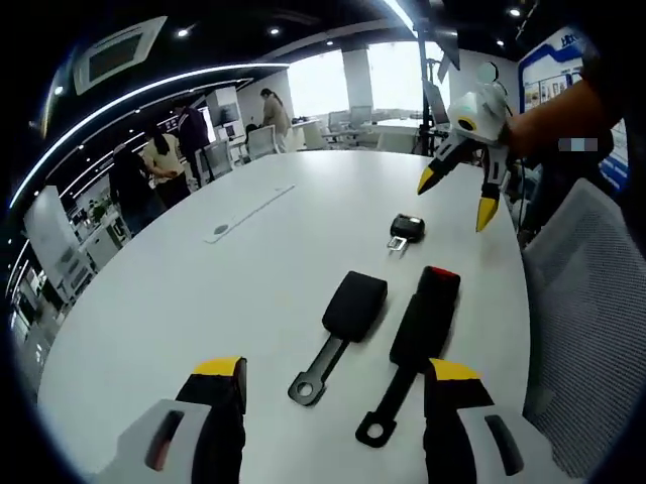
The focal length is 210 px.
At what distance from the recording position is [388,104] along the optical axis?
3.392 m

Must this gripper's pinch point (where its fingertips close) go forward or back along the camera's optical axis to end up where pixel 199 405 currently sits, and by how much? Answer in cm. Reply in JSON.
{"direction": "back", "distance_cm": 6.1}

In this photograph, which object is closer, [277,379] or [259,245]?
[277,379]

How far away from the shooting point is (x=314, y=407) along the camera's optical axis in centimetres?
16.9

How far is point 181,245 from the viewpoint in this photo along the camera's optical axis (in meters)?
0.433

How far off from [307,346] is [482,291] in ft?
0.776

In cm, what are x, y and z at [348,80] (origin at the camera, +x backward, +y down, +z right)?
(-337.8, -375.8, 32.5)

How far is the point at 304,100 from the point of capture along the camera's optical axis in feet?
13.278

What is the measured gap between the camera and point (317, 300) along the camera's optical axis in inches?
10.55

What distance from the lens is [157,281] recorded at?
34.0 centimetres

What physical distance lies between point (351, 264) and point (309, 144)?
141.71 inches

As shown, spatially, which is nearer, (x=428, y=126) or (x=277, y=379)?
(x=277, y=379)

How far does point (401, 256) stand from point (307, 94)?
5.314m

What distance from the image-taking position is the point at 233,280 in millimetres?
315

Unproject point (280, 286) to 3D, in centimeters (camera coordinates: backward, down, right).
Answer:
(-29.5, 4.1, -7.5)

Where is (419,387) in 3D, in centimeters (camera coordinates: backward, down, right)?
(-16.9, 12.6, 8.4)

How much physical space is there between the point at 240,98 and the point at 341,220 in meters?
6.569

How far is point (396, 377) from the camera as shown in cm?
17.8

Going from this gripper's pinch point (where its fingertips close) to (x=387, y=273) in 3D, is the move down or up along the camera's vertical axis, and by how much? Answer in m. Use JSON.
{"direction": "up", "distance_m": 0.037}

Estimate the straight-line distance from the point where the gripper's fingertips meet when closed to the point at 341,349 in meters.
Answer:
0.106

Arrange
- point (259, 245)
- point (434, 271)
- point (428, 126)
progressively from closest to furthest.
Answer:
point (434, 271) → point (259, 245) → point (428, 126)

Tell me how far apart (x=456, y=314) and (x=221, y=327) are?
30.1 cm

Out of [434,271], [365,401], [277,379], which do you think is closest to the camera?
[365,401]

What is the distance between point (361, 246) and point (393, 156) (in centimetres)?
54.2

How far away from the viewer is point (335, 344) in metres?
0.217

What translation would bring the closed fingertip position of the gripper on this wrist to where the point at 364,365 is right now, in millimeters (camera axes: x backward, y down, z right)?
(-82, 51, 29)

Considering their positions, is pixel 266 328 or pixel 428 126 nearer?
pixel 266 328
